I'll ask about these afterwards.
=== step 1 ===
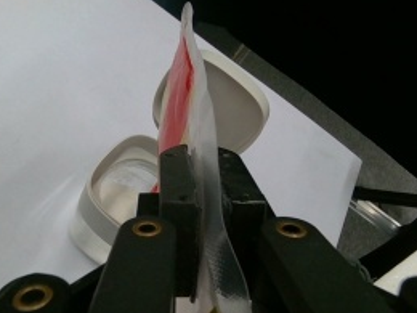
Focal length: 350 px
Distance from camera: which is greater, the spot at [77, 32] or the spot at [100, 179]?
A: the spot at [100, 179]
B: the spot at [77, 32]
B
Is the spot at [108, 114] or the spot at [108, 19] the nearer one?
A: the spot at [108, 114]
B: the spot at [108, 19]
A
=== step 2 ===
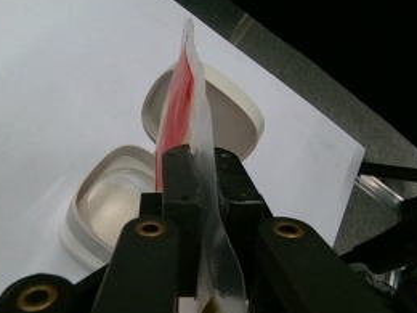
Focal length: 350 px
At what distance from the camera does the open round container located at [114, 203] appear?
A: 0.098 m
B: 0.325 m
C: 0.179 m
B
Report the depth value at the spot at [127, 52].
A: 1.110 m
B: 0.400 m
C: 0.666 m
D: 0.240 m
B
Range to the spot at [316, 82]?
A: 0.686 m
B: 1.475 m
B
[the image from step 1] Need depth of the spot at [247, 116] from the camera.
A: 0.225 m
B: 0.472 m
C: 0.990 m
A
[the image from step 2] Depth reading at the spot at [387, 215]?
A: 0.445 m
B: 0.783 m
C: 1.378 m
C
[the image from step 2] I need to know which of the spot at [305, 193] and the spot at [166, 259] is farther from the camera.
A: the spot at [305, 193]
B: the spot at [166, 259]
A
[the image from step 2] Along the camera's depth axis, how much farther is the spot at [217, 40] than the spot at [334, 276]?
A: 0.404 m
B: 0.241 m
A
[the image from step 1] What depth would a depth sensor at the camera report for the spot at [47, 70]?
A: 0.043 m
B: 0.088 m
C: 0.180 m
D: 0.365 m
D
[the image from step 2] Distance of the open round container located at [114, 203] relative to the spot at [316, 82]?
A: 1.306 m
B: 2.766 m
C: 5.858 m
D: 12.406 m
A
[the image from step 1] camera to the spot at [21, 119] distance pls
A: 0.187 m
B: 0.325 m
B
